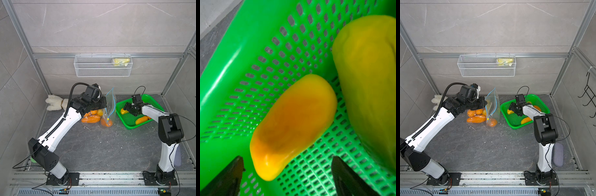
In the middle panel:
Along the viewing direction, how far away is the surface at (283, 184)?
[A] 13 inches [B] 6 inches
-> [B]
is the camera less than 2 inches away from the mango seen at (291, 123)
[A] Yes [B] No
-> [B]
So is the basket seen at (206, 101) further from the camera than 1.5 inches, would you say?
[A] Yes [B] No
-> [A]
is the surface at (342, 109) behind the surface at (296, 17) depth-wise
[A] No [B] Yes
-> [B]
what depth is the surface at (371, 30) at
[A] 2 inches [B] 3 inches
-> [B]
